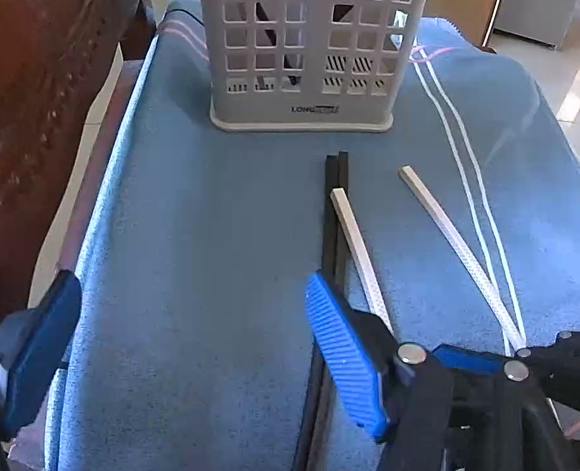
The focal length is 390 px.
i need the depth for the surface at 445,157
A: 26.4cm
B: 17.9cm
Answer: A
Tell me the distance from the viewpoint to the surface at 476,102.
A: 29.4cm
B: 17.2cm
Answer: A
Say the depth of the surface at 313,222.
A: 8.5cm
B: 13.8cm
C: 22.2cm
D: 5.3cm
Answer: C
